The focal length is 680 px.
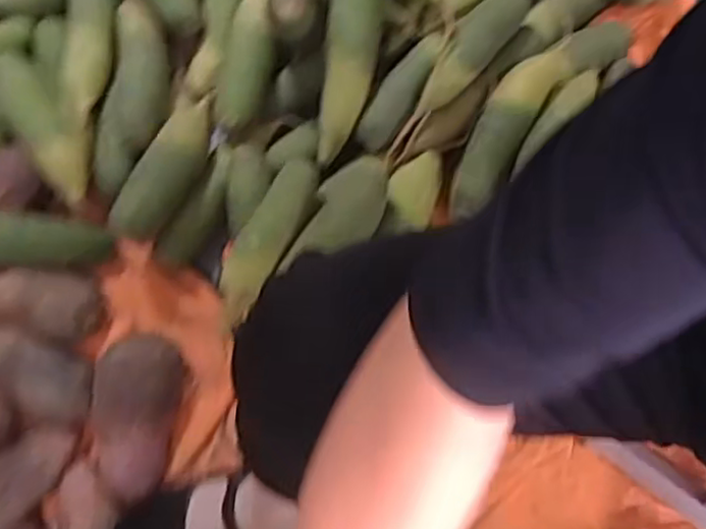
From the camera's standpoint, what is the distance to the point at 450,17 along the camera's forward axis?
807 mm

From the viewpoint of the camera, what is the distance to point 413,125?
79.7 cm

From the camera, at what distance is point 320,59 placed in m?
0.864

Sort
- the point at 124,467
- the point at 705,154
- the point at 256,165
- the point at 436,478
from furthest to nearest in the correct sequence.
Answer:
the point at 256,165, the point at 124,467, the point at 436,478, the point at 705,154

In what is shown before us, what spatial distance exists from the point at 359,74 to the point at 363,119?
0.174 ft

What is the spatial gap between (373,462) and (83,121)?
0.684 meters

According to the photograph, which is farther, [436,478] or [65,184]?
[65,184]

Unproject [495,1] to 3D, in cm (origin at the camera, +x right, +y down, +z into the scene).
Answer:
(16.9, -31.2, 79.0)

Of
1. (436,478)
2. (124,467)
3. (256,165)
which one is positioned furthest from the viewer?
(256,165)

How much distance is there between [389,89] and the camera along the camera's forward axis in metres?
0.787

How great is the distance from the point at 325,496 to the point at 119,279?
24.23 inches

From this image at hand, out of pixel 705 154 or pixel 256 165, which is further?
pixel 256 165

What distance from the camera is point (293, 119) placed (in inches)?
34.74

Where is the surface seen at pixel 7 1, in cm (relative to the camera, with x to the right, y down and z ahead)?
(-44.4, -34.5, 95.6)

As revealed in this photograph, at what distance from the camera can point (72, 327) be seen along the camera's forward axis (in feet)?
2.567

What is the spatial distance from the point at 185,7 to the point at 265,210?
1.071 ft

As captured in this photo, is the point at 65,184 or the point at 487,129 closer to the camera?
the point at 487,129

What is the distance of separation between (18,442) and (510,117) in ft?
2.025

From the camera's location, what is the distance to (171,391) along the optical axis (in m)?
0.751

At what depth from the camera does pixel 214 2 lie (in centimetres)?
90.4

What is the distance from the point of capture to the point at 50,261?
83.3 cm

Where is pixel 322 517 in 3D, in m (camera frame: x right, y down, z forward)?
(-0.011, 0.102, 0.283)

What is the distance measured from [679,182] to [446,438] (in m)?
0.135
